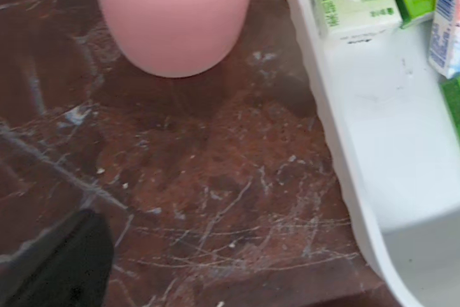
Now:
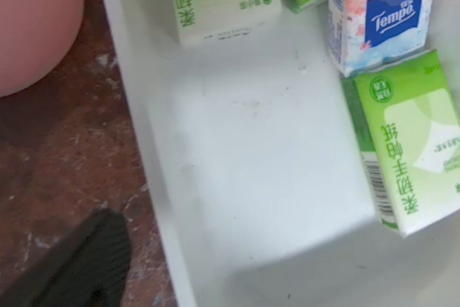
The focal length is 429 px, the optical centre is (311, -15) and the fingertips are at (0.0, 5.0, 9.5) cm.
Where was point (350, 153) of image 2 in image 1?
[451, 144]
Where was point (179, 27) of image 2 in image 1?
[327, 27]
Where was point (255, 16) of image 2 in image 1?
[380, 24]
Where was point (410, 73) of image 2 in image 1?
out of view
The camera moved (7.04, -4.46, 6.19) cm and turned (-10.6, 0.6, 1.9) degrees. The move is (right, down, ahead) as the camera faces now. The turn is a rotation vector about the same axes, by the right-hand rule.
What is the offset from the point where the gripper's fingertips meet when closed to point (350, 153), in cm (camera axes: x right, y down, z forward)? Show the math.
Same point in image 1: (451, 144)
Lens distortion: small
Without the rotation = (451, 144) rotated by (10.6, -0.6, -1.9) degrees = (443, 54)
Shift in y = 54 - 153 = -99 px
Pixels from centre = 54 - (-15) = 69 px
Depth = (focal length * move down - pixels from centre * move ahead) / shift = (429 * (-4.46) - 69 * 6.19) / (-99) = (-1913.34 - 427.11) / (-99) = -2340.45 / (-99) = 23.6 cm
Right of the camera ~ 2.2 cm
Down from the camera ~ 8.6 cm
From the fingertips = (right, down, depth) - fingertips = (2.2, 8.6, 23.6) - (0.0, 5.0, 9.5) = (2.2, 3.6, 14.1) cm
If I closed now, would that point be between the fingertips? no
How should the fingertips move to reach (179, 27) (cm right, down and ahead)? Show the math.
Same point in image 1: (327, 27)
Lens distortion: small
Without the rotation = (327, 27) rotated by (10.6, -0.6, -1.9) degrees = (323, -53)
Shift in x = 323 - 179 = 144 px
Pixels from centre = 323 - 311 = 12 px
Depth = (focal length * move right - pixels from centre * move ahead) / shift = (429 * 7.04 - 12 * 6.19) / 144 = (3020.16 - 74.28) / 144 = 2945.88 / 144 = 20.5 cm
Right of the camera = (x - centre x) * depth / focal length = (179 - 311) * 20.5 / 429 = -6.3 cm
Down from the camera = (y - centre y) * depth / focal length = (27 - (-15)) * 20.5 / 429 = 2.0 cm
From the fingertips = (right, down, depth) - fingertips = (-6.3, 2.0, 20.5) - (0.0, 5.0, 9.5) = (-6.3, -3.0, 11.0) cm
If I closed now, would that point be between the fingertips? no
